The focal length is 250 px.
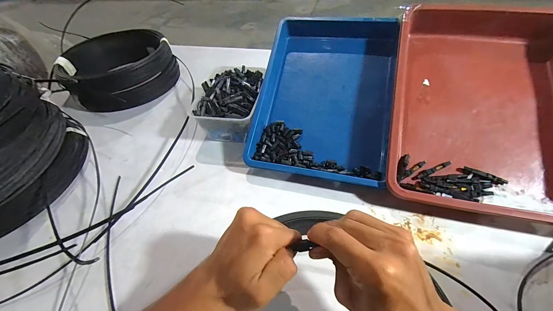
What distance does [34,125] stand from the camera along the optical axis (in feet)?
1.264

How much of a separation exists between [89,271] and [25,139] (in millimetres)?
222

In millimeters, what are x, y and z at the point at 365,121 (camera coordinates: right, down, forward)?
(157, -59, 434)

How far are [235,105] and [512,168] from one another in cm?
44.7

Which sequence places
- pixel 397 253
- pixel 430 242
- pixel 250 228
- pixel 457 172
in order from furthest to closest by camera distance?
pixel 457 172
pixel 430 242
pixel 250 228
pixel 397 253

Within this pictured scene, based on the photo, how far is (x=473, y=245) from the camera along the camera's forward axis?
321 mm

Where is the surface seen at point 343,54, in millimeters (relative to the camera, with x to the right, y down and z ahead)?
(133, -201, 490)

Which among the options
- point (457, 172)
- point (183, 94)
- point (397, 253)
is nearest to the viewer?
point (397, 253)

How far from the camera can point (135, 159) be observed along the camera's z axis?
18.91 inches

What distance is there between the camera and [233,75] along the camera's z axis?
496 mm

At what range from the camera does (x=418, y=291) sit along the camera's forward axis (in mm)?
176

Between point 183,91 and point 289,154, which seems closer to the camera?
point 289,154

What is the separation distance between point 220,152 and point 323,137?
0.635ft

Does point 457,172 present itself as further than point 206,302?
Yes

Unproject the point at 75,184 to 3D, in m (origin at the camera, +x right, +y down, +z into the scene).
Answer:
(-0.358, 0.052, 0.439)

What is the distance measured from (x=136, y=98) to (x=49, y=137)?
21.0cm

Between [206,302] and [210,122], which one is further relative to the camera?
[210,122]

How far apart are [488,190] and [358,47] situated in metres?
0.326

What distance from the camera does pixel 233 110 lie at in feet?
1.446

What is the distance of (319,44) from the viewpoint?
503 millimetres

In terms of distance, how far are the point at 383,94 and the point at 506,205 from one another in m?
0.239

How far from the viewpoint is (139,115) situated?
22.32 inches

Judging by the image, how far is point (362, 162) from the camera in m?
0.406
